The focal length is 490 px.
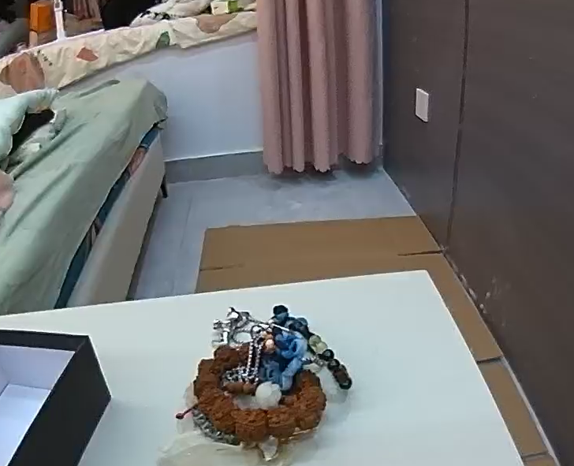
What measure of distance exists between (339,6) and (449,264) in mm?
934

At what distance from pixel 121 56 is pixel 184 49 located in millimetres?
226

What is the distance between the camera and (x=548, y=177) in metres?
0.762

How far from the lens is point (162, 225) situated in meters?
1.567

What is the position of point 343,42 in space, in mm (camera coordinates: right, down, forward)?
(192, -671, 1591)

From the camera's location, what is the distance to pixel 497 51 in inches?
35.16

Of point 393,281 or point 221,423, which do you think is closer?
point 221,423

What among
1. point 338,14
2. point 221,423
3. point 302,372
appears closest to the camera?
point 221,423

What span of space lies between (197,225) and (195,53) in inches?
25.94

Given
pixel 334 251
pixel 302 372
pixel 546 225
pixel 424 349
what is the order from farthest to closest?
pixel 334 251 > pixel 546 225 > pixel 424 349 > pixel 302 372

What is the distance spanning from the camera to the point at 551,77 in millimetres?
719

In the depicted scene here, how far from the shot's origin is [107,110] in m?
1.220

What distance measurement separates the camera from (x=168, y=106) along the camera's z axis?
1.753 m

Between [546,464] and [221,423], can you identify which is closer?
[221,423]

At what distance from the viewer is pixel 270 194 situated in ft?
5.619

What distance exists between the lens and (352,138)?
175.6 cm

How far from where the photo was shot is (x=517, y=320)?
890 mm

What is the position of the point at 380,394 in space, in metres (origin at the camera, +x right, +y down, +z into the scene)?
(0.063, 0.105, 0.306)

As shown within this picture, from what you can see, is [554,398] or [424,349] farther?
[554,398]

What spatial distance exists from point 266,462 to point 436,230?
1.190 meters

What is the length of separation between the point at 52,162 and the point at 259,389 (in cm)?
77.8

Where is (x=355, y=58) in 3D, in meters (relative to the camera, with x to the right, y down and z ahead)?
(0.234, -0.614, 1.604)

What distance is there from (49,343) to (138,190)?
98.3 centimetres
